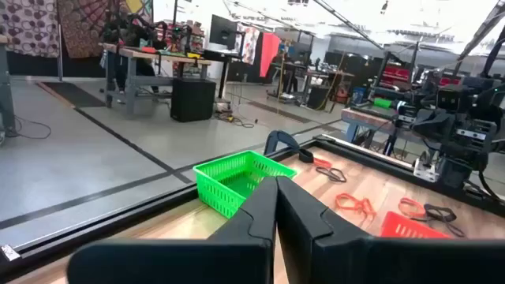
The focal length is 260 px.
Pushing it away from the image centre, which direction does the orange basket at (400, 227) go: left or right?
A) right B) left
A

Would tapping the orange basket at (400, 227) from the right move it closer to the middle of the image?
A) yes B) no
A

